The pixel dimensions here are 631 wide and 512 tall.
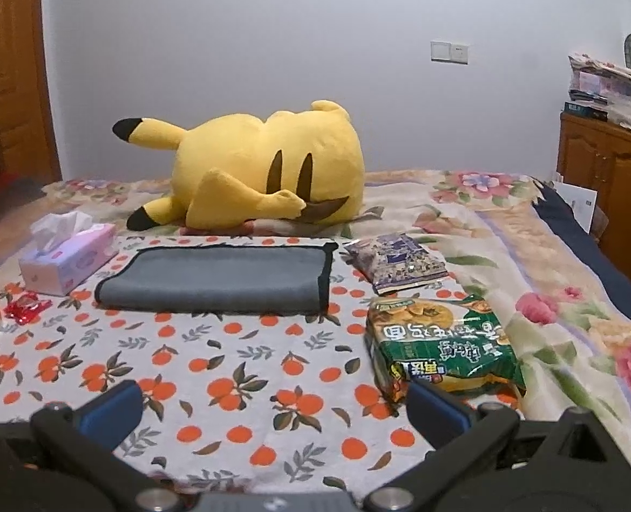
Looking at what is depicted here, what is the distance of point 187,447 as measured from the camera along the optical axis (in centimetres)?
27.6

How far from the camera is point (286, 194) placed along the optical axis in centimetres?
69.4

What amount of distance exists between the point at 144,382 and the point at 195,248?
0.305m

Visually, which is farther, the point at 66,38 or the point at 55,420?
the point at 66,38

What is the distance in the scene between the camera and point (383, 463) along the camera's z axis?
267 millimetres

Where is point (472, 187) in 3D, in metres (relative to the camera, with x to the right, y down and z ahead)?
(0.413, -0.183, 0.984)

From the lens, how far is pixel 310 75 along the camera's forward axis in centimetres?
162.9

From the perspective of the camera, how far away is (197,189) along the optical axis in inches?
26.23

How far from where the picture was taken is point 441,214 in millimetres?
836

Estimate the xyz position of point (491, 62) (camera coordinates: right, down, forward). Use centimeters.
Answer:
(80.6, -88.1, 153.2)

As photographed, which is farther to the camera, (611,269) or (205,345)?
(611,269)

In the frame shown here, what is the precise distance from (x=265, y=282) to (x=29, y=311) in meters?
0.330

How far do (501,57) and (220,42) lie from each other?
125.8 cm

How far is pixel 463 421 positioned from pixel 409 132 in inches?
69.55

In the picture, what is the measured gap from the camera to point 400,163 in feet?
5.795

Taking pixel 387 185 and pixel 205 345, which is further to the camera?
pixel 387 185

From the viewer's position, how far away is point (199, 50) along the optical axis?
1.594 m

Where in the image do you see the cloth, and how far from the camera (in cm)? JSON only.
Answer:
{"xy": [221, 367], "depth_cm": 37.1}

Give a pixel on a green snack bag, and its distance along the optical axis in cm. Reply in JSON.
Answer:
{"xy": [442, 348], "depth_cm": 34.3}

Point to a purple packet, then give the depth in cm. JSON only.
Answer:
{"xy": [397, 256], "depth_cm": 54.4}
